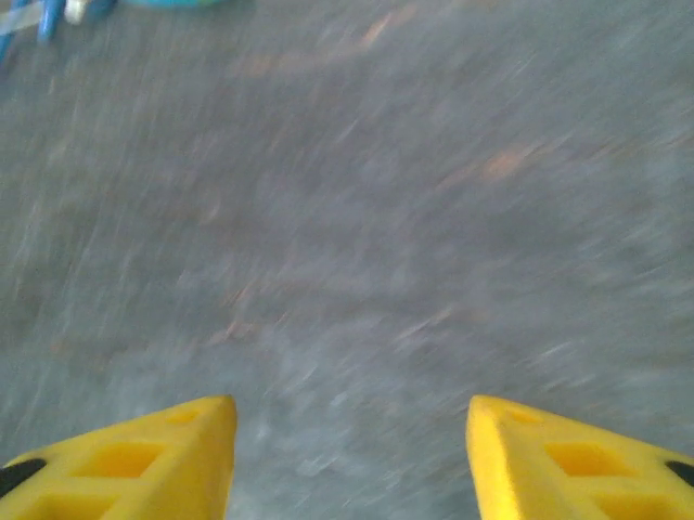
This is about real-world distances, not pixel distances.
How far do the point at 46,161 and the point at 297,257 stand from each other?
0.228 m

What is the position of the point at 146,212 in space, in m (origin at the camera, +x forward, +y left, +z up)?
(0.258, 0.125, 0.027)

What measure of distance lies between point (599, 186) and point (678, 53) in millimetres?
69

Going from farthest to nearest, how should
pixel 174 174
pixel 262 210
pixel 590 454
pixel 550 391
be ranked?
pixel 174 174 > pixel 262 210 > pixel 550 391 > pixel 590 454

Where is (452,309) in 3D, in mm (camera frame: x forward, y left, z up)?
(181, -43, -23)

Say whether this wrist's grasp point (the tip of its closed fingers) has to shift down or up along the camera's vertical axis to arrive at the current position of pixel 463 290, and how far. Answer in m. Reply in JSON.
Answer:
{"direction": "up", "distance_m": 0.020}

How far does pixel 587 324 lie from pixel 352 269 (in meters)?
0.101

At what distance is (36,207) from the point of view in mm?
296

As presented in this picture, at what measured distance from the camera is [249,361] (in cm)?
20.6

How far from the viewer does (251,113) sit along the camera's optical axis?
0.253 metres

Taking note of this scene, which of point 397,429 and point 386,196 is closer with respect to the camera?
point 397,429

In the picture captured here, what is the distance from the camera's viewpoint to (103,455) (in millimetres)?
70

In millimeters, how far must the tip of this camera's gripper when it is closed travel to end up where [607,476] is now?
49

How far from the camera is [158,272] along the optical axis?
0.241 metres

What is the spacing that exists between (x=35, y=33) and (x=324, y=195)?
0.327 meters

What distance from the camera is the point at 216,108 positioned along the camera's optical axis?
0.264 m

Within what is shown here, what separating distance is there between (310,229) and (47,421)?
0.612 feet

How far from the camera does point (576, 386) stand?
6.22 inches

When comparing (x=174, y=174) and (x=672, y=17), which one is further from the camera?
(x=174, y=174)

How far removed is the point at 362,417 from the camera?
7.12 inches

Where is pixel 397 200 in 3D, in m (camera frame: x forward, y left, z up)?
(0.204, -0.022, 0.027)

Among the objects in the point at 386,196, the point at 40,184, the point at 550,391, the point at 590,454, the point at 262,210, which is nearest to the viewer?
the point at 590,454

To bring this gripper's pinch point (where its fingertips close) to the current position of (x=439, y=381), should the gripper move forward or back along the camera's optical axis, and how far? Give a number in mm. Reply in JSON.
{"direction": "forward", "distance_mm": 81}

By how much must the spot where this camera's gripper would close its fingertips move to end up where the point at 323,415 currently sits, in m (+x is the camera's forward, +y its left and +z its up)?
(0.093, 0.013, -0.035)

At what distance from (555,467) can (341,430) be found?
0.131m

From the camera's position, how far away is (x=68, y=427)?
0.231 metres

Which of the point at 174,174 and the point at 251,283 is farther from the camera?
the point at 174,174
